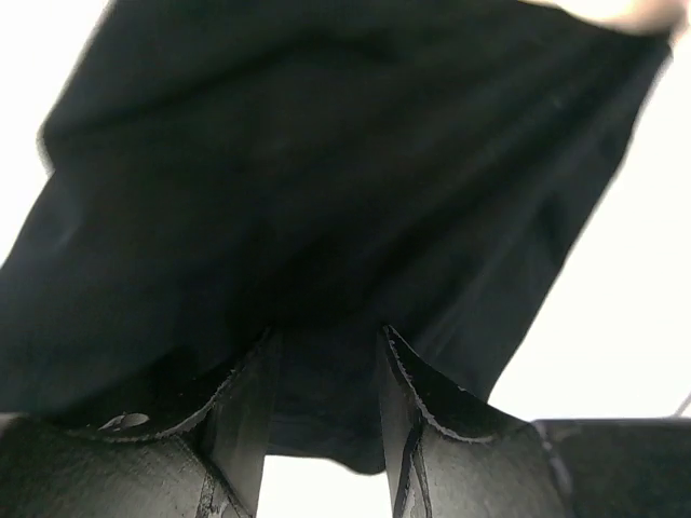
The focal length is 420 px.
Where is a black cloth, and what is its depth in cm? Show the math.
Pixel: (325, 172)
Edges: (54, 171), (564, 257)
Apparent span = √((564 − 54)² + (257 − 171)²) = 517 px
Physical span ≈ 16.5 cm
Distance = focal length × physical span ÷ apparent span = 420 × 16.5 ÷ 517 = 13.4 cm
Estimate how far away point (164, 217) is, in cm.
11.9
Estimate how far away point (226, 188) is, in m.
0.12
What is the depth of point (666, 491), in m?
0.03
